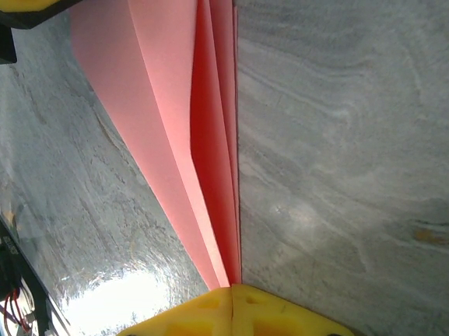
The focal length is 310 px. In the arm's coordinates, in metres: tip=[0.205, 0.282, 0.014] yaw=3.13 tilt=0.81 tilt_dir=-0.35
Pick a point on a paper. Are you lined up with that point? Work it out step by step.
Paper: at (184, 132)
Spot straight below the gripper: (238, 298)
Gap right in the image ≈ -0.022 m
Gap up in the image ≈ 0.052 m
Image right, in the arm's axes = (cos(yaw), sin(yaw)) = (cos(3.13), sin(3.13)) = (-1.000, 0.012)
Image up, in the arm's axes = (-sin(yaw), cos(yaw)) = (-0.012, -1.000)
Move = gap right × image right + gap up × image up = -0.022 × (-1.000, 0.012) + 0.052 × (-0.012, -1.000) = (0.021, -0.052) m
New position = tip + move = (0.205, 0.282) + (0.021, -0.052) = (0.226, 0.230) m
Length of the move = √(0.021² + (-0.052)²) = 0.056 m
Lined up (within 0.02 m)? 0.056 ≥ 0.02, so no
